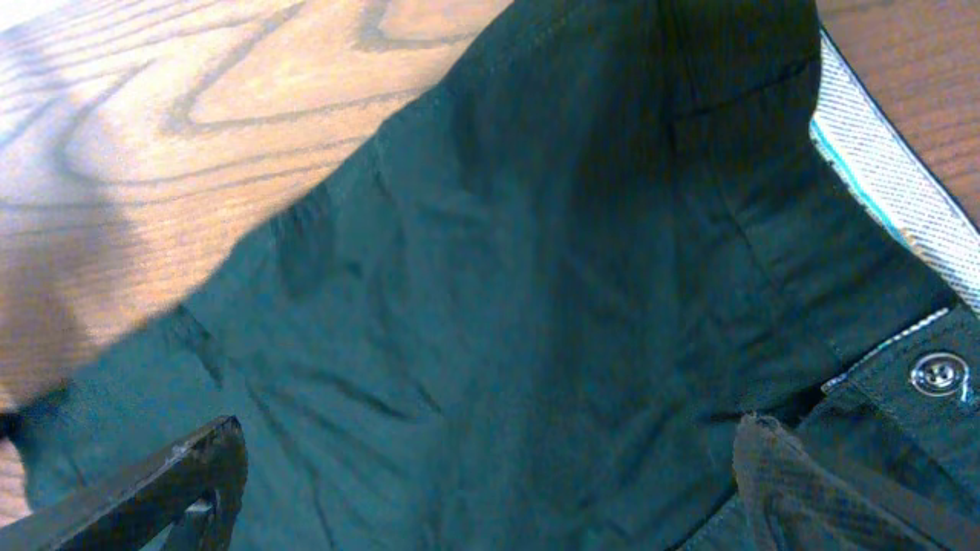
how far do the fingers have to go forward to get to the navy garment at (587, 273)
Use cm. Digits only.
12.3

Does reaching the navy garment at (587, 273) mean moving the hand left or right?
right

